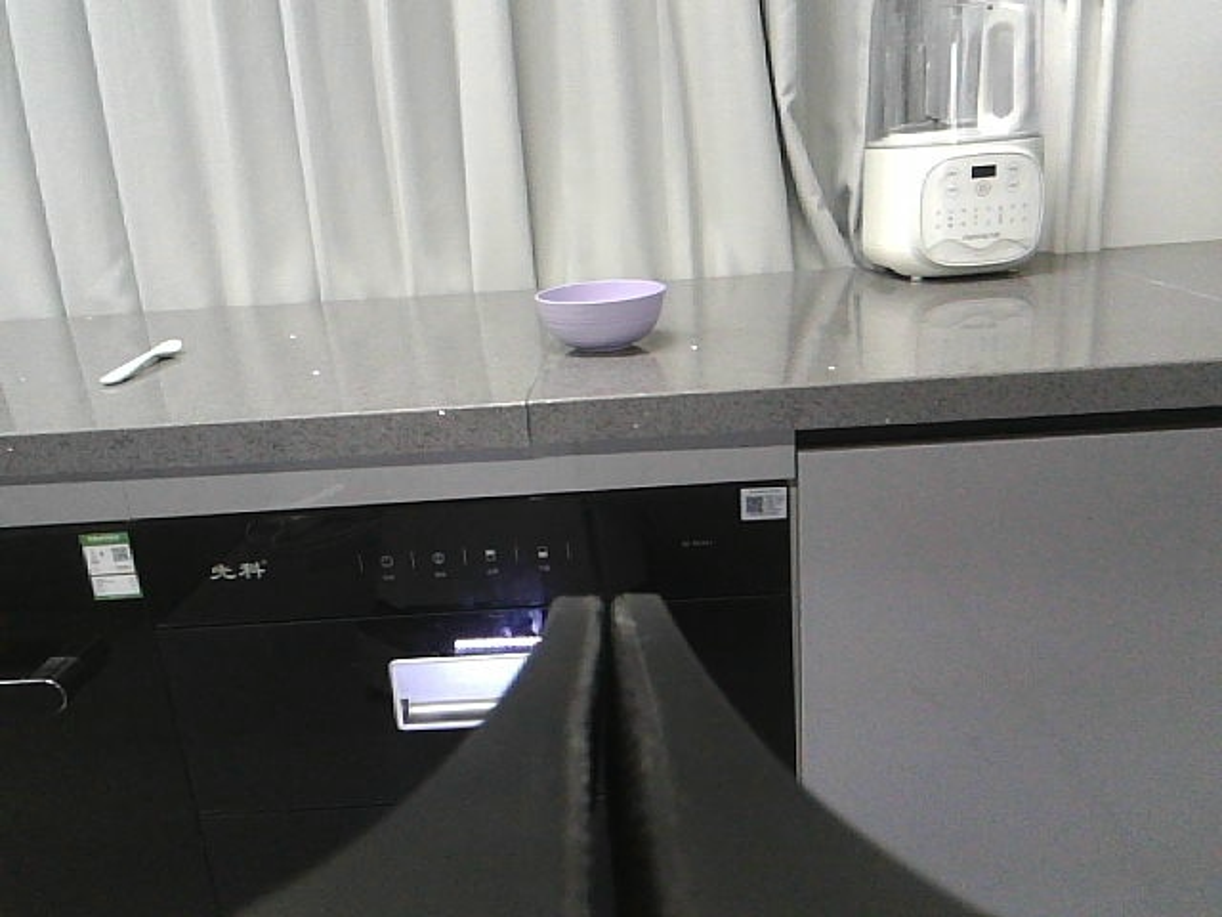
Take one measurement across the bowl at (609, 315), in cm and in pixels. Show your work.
Real size: about 11.8 cm
Endpoints: (539, 315), (657, 315)
Apparent size = 657 - 539 = 118 px
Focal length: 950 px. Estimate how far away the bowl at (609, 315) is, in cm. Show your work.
Distance from the camera = focal length * real size / apparent size = 950 * 11.8 / 118 = 95.0 cm
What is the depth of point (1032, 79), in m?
1.147
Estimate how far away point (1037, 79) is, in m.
1.155
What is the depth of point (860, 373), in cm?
81.1
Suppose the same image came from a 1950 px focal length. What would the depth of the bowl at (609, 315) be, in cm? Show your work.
Distance from the camera = focal length * real size / apparent size = 1950 * 11.8 / 118 = 195.0 cm
